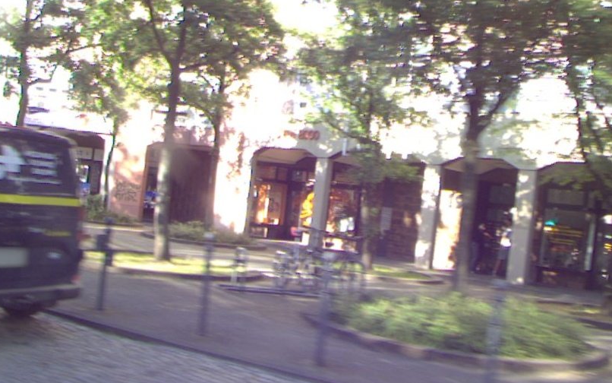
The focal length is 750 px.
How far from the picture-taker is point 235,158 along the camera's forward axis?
29141 mm

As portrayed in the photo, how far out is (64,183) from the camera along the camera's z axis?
746cm

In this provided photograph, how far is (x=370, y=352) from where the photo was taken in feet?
26.8

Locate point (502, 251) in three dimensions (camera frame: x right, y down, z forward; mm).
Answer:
(6305, 1884, 23991)

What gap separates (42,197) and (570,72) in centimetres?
628

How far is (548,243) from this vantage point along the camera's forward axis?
78.1 feet

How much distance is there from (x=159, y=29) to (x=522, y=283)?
38.7 feet

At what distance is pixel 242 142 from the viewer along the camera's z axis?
2894 cm

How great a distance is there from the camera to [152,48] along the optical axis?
16184 mm

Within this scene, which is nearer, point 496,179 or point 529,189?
point 529,189

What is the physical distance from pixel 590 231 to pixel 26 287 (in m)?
22.4

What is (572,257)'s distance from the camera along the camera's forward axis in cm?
2406

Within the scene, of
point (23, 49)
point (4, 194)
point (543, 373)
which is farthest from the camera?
point (23, 49)

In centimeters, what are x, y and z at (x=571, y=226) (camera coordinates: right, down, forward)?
(885, 112, 2489)

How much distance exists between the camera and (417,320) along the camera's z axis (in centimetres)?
868

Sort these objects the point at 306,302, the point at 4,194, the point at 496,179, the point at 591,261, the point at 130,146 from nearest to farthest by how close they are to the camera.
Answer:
the point at 4,194 → the point at 306,302 → the point at 591,261 → the point at 496,179 → the point at 130,146

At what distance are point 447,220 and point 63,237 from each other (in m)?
19.3

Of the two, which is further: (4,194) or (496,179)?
(496,179)

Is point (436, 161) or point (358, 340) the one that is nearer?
point (358, 340)

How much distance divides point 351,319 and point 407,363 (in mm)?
1573

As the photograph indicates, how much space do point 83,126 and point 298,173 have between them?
10442 millimetres

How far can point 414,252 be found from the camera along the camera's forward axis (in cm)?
2610

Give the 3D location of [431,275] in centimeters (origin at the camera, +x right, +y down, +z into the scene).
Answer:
(361, 232, 2141)
